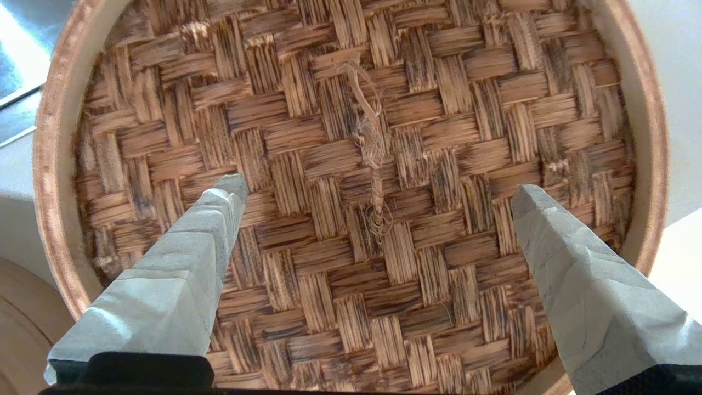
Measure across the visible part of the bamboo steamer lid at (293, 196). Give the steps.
Physical span ≈ 27.7 cm
Opposite edges: (37, 196), (664, 196)
Apparent span = 664 - 37 = 627 px
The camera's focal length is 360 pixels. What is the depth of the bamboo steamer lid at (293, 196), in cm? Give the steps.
Distance from the camera = focal length · physical span / apparent span = 360 · 27.7 / 627 = 15.9 cm
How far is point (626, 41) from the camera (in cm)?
15.7
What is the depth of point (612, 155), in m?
0.167
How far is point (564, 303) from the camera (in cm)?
10.0
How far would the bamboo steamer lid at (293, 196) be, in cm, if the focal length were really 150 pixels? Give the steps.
Distance from the camera = focal length · physical span / apparent span = 150 · 27.7 / 627 = 6.6 cm
